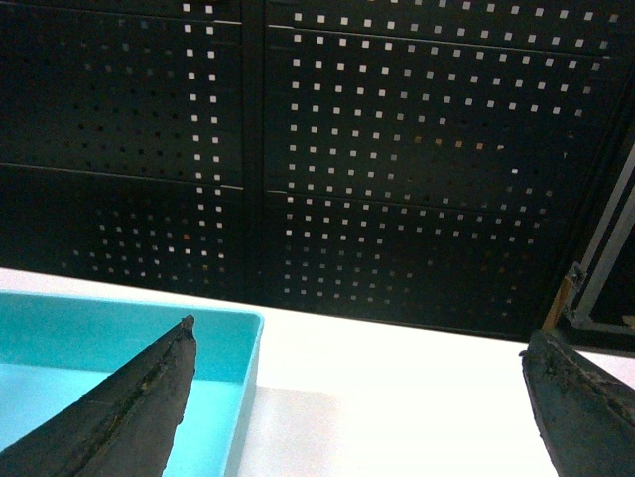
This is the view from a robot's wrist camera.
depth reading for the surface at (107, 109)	72 centimeters.
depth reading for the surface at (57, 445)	6 centimeters.
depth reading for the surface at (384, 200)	76 centimeters.
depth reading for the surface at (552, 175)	72 centimeters.
